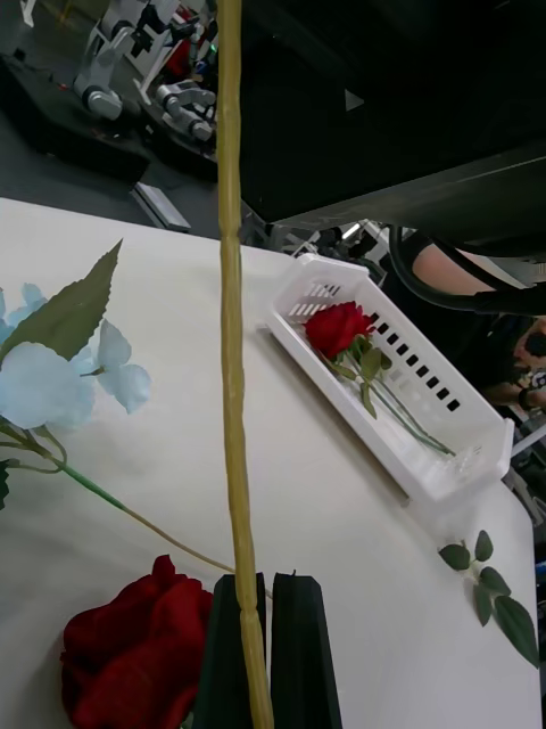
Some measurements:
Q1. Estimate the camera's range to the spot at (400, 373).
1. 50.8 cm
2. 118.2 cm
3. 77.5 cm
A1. 3

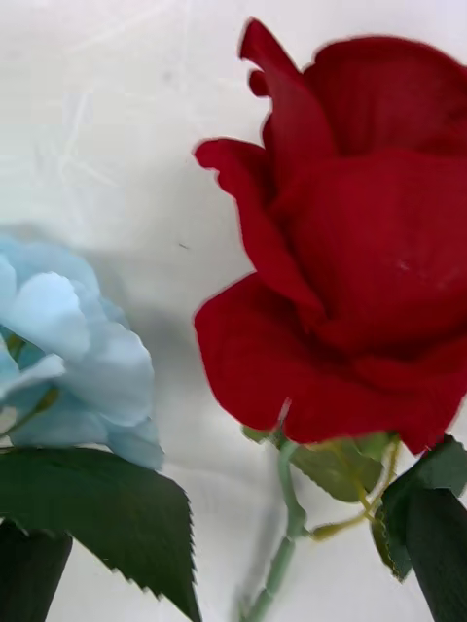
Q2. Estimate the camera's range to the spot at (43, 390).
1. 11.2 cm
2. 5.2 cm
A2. 1

